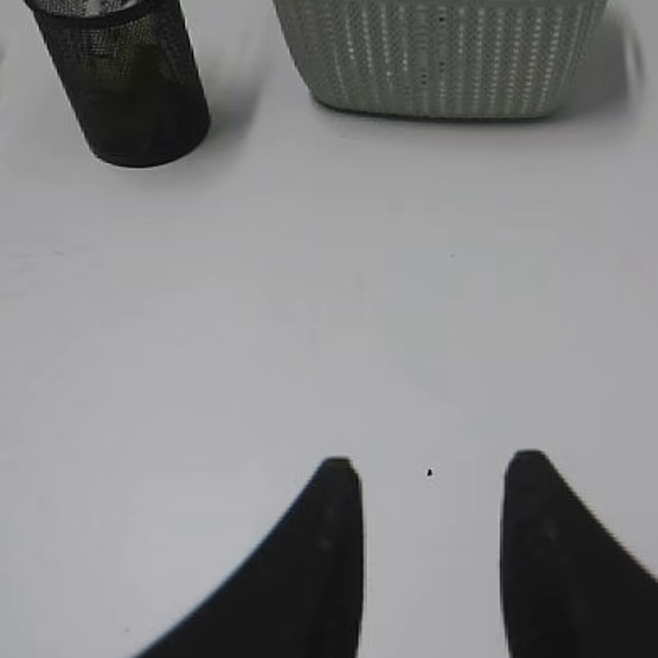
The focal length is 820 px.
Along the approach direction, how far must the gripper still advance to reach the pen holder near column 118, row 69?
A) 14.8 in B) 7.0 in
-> A
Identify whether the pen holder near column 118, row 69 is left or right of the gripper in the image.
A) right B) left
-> B
